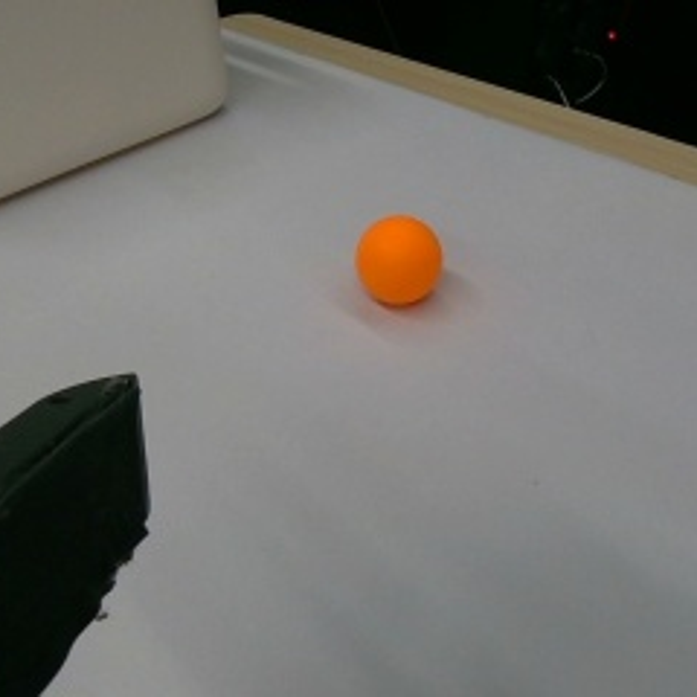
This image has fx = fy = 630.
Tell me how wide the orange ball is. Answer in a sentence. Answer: The real-world width of the orange ball is close to 39 mm.
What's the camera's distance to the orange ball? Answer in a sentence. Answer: The picture puts the orange ball at a depth of 274 mm.
